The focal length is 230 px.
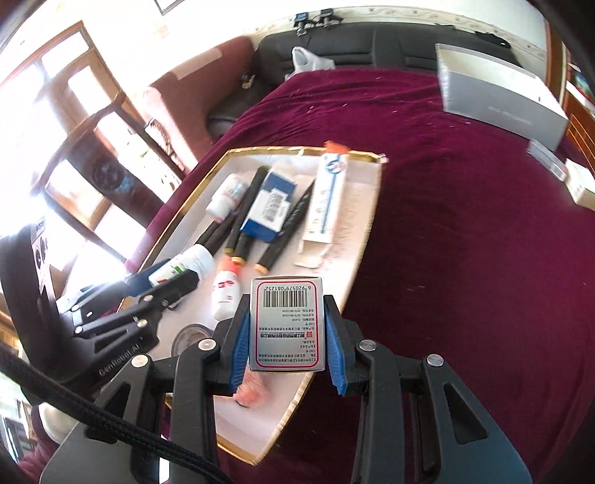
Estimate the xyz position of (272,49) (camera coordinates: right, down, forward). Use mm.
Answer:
(-95, -1313, 1123)

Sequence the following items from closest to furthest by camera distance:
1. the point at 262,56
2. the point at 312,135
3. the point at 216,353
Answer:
the point at 216,353
the point at 312,135
the point at 262,56

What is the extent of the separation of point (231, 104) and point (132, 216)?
972mm

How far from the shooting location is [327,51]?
1002 millimetres

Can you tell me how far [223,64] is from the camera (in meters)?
1.120

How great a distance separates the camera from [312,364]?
9.3cm

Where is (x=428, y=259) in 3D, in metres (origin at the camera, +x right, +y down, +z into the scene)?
(0.140, 0.014, 0.193)

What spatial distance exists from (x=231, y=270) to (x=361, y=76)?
574 mm

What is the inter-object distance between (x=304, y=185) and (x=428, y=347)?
229 mm

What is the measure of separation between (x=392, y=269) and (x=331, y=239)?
0.066m

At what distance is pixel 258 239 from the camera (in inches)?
10.29

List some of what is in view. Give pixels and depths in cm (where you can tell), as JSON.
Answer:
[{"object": "barcode", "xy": [285, 299], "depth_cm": 10.6}, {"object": "long grey box", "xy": [498, 100]}, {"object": "dark red cloth", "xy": [465, 242], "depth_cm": 18.7}]

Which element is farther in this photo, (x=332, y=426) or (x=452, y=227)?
(x=452, y=227)

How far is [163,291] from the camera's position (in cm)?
15.1

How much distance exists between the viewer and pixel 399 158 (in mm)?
273

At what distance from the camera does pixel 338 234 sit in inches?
9.29

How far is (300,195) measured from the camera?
0.893 feet

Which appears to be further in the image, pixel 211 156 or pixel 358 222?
pixel 211 156
